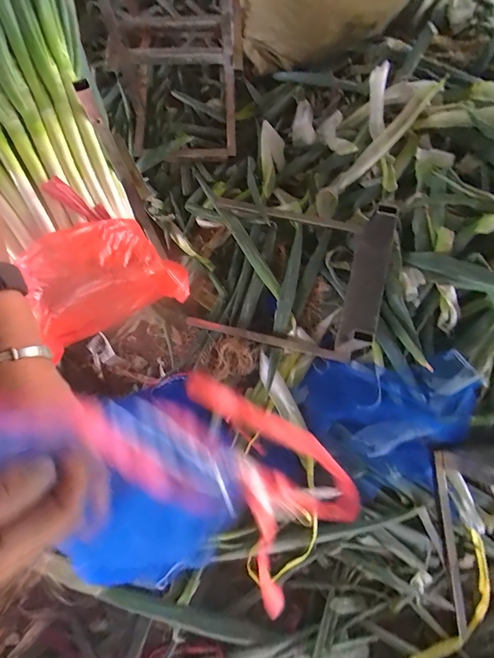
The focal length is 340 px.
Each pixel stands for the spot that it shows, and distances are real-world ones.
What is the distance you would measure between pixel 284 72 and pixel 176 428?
1222mm

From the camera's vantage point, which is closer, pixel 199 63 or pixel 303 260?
pixel 303 260

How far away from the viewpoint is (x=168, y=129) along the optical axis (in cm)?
100.6

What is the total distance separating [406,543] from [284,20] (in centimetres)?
142.9

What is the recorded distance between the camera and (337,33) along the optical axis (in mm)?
978

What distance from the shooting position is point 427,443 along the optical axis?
29.31 inches

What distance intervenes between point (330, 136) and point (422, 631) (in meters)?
1.164

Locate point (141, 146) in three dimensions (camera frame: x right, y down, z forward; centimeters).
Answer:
(-30.1, -52.2, 98.3)

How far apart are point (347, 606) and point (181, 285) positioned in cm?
69.7

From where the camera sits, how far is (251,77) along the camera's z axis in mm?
1039

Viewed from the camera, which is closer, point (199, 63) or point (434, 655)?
point (434, 655)

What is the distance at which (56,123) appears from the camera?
0.570 metres

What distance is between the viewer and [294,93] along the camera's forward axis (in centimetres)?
100.5

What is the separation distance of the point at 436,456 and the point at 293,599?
418mm

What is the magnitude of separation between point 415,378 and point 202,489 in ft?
2.169

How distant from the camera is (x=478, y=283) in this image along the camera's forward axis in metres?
0.670

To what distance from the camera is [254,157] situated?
0.978 meters

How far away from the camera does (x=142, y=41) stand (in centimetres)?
108.4

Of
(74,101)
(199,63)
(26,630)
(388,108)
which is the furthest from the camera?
(199,63)

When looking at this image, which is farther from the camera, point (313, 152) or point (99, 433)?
point (313, 152)

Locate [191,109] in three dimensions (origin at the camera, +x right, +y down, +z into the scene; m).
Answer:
(-0.169, -0.665, 1.039)

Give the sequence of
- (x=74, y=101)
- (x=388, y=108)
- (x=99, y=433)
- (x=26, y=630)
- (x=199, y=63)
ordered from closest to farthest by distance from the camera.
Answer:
(x=99, y=433)
(x=74, y=101)
(x=26, y=630)
(x=388, y=108)
(x=199, y=63)

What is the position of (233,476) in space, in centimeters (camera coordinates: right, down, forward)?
(-0.8, 9.0, 21.0)
